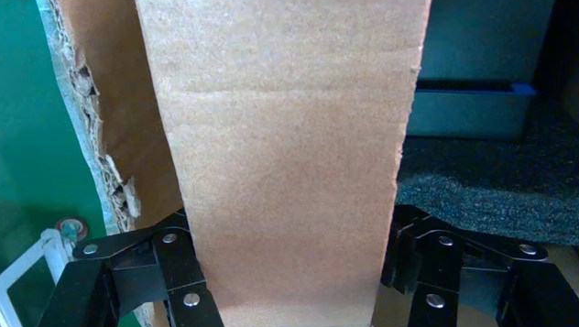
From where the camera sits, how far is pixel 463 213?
0.288 meters

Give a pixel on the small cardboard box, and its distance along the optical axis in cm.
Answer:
(287, 133), 9.9 cm

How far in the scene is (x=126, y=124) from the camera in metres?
0.148

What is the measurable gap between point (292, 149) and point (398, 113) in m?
0.026

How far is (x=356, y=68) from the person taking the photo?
0.090 metres

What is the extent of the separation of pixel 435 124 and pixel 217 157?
27.1cm

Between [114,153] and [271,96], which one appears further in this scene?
[114,153]

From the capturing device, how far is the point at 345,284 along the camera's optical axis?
0.123 metres

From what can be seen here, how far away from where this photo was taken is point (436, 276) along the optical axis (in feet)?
0.342

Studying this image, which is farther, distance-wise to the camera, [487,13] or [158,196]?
[487,13]

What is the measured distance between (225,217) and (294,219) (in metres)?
0.019

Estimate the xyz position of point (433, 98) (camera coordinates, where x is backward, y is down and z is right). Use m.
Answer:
(-0.328, -0.052, 0.115)

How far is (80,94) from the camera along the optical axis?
0.425 feet

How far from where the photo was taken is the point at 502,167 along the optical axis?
30.3 centimetres

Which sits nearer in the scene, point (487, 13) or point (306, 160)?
point (306, 160)

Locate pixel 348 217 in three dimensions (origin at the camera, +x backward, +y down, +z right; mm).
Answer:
(-111, 15, 16)

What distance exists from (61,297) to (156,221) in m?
0.080

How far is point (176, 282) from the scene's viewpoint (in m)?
0.100
